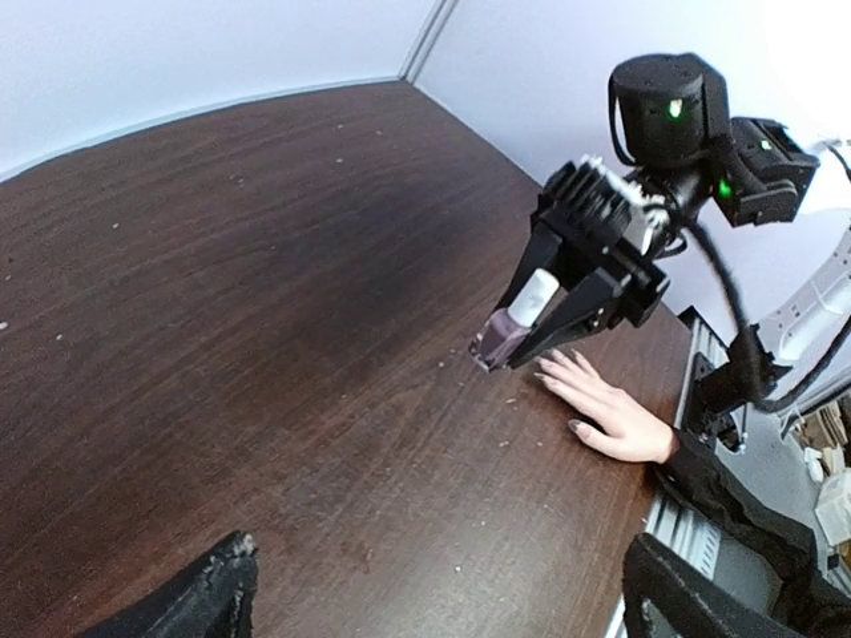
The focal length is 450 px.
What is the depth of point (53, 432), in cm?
22.1
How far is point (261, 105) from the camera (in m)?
0.518
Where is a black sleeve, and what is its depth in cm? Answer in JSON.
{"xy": [696, 475], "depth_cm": 42.7}
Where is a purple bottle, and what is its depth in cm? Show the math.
Location: (509, 324)
Edge pixels: (479, 365), (549, 272)
Size in pixels = sqrt((549 - 479)^2 + (365 - 272)^2) = 116 px
True size ≈ 6.8 cm
Distance from the camera = focal length * true size / size in pixels = 450 * 6.8 / 116 = 26.4 cm
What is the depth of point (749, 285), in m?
0.649
